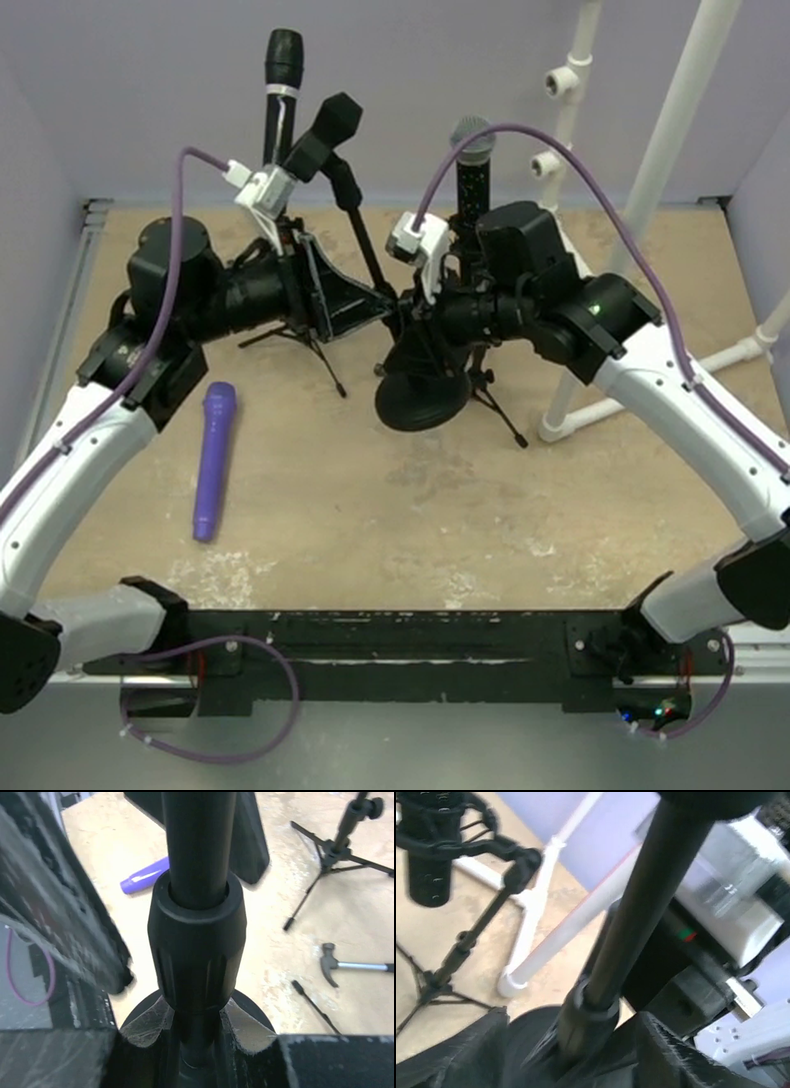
Horizontally, the pole at pixel (630,923) is offset from the gripper to the right.
The distance from the camera to the pole at pixel (630,923) is 0.089 metres.
